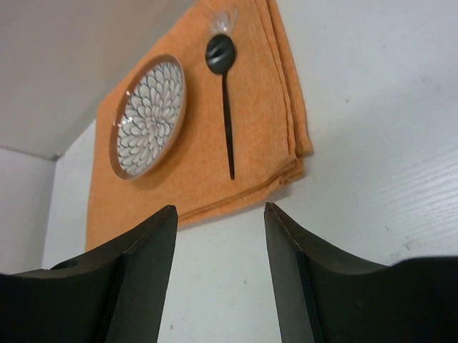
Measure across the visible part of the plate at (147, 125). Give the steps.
Actual span ≈ 19.9 cm
Edge pixels: (125, 179), (173, 56)
Apparent span = √((173 − 125)² + (179 − 56)²) = 132 px
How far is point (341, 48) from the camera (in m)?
0.278
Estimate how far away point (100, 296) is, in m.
0.062
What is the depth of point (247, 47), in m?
0.354
